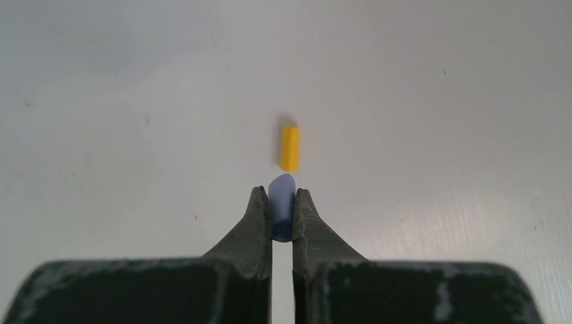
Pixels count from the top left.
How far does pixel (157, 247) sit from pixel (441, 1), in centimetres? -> roughly 26.0 centimetres
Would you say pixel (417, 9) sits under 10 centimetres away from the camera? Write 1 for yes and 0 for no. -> 0
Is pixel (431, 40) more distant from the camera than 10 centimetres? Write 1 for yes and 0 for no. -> 1
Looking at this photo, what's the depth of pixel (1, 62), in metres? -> Maybe 0.203 metres.
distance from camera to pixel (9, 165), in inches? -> About 8.5 inches.
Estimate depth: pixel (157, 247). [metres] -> 0.242 metres or so.
